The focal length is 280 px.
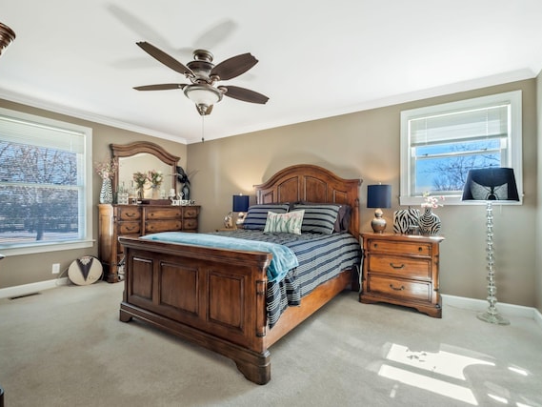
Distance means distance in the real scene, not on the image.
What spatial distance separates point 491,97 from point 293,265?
2978mm

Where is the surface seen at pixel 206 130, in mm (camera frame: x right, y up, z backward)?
(-1206, 1361, -5158)

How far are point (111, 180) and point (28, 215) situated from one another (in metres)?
1.21

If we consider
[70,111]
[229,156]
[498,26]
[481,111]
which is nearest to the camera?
[498,26]

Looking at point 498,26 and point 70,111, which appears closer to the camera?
point 498,26

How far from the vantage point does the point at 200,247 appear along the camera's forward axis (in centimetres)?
212

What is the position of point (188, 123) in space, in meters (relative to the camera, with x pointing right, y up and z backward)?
(-1.42, 1.37, -4.75)

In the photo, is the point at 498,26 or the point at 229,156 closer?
the point at 498,26

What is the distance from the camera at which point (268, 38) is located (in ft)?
7.75

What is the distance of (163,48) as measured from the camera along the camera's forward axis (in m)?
2.49

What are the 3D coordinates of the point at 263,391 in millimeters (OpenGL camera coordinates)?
(-48, -1166, -1728)

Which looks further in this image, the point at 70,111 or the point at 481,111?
the point at 70,111

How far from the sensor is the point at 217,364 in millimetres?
2007

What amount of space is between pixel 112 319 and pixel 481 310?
3911 millimetres

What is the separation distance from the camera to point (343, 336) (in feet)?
8.00

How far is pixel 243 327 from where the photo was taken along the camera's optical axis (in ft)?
6.33

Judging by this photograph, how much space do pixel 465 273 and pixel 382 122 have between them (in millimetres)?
2090

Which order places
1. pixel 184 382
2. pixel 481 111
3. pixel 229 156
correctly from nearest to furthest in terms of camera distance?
pixel 184 382, pixel 481 111, pixel 229 156

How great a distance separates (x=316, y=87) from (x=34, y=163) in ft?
12.9

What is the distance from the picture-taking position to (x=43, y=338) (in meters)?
2.35

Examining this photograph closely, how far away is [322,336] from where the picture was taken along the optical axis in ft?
7.98

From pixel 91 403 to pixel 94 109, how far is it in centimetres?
387

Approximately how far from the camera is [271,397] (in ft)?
5.46
